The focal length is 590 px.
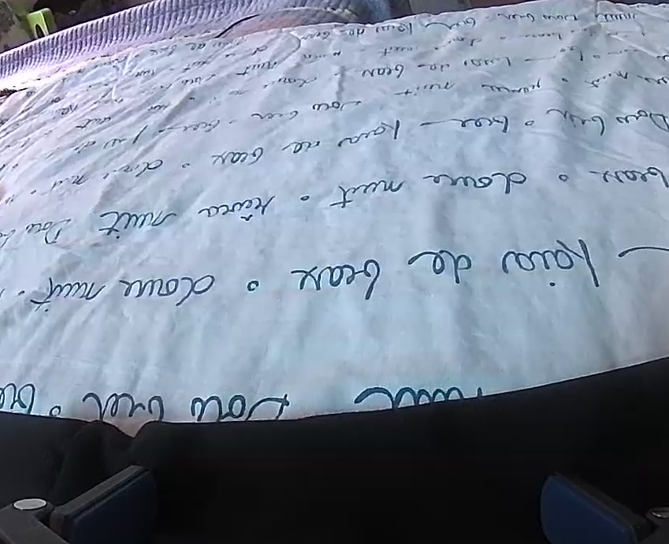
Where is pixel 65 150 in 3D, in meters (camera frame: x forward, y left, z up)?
(0.445, 0.222, 0.104)

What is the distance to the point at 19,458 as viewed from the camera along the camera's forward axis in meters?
0.15

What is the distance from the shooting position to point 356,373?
18.6cm

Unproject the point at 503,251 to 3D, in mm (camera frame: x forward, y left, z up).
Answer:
(222, -65, 9)

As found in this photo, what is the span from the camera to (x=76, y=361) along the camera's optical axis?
217mm

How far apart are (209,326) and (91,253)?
4.29 inches

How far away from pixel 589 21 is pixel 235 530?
542mm

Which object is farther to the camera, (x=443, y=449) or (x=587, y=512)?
(x=443, y=449)

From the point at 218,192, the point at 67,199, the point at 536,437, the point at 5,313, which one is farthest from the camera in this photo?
the point at 67,199

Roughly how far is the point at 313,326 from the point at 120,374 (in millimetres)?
74

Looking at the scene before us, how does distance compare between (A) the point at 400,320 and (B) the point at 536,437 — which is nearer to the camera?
(B) the point at 536,437

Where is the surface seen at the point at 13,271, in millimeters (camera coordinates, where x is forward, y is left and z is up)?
(291, 178, 4)

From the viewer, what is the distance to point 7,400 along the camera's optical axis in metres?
0.21

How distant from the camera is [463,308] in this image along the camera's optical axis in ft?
0.66

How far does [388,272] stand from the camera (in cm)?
22.5

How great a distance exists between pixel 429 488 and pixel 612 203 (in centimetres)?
16.5

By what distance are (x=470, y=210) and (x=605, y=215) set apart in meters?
0.06

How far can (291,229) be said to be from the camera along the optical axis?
0.876 ft

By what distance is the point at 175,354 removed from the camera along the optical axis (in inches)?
8.27

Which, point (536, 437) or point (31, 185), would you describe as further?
point (31, 185)

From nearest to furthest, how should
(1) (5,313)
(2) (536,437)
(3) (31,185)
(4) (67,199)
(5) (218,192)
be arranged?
1. (2) (536,437)
2. (1) (5,313)
3. (5) (218,192)
4. (4) (67,199)
5. (3) (31,185)

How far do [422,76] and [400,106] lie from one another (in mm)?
64

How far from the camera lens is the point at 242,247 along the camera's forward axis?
0.26 meters
